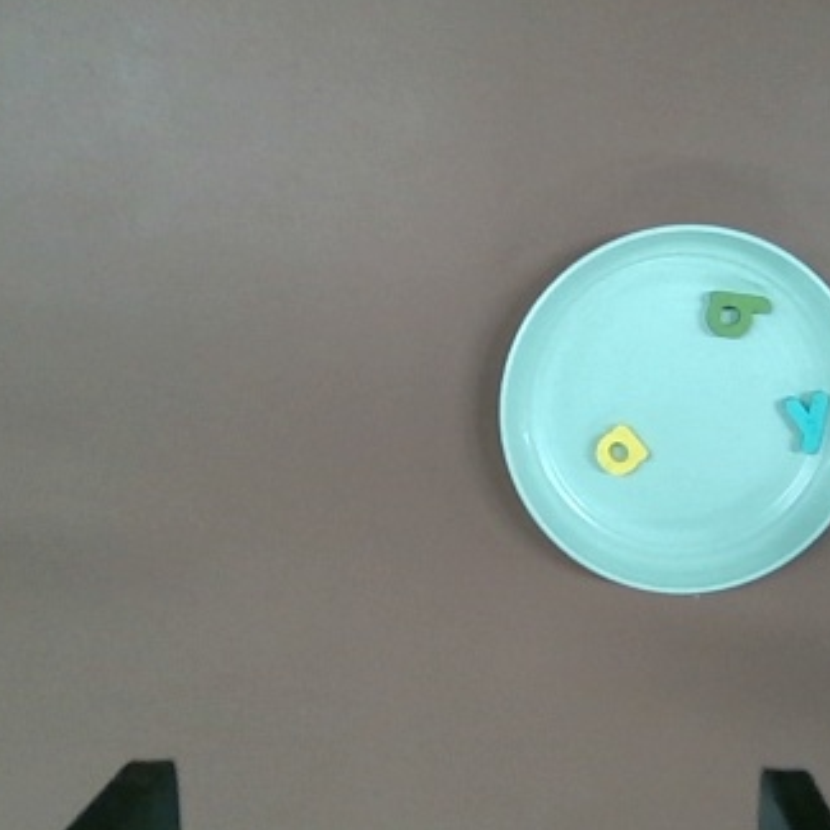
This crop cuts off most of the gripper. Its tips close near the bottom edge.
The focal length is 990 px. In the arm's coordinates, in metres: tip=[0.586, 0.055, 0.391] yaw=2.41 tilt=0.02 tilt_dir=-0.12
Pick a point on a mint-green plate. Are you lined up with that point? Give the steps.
Mint-green plate: at (736, 489)
Going straight down, the gripper lands at: (529, 449)
Offset right in the image ≈ 0.115 m
Offset up in the image ≈ -0.025 m
Image right, in the arm's axes = (cos(yaw), sin(yaw)) = (cos(2.41), sin(2.41)) = (-0.744, 0.668)
Image up, in the arm's axes = (-sin(yaw), cos(yaw)) = (-0.668, -0.744)
Move = offset right × image right + offset up × image up = 0.115 × (-0.744, 0.668) + (-0.025) × (-0.668, -0.744) = (-0.069, 0.095) m
Goal = tip + move = (0.586, 0.055) + (-0.069, 0.095) = (0.517, 0.150) m
Distance to move = √((-0.069)² + 0.095²) = 0.117 m
Lined up (within 0.02 m)? 0.117 ≥ 0.02, so no
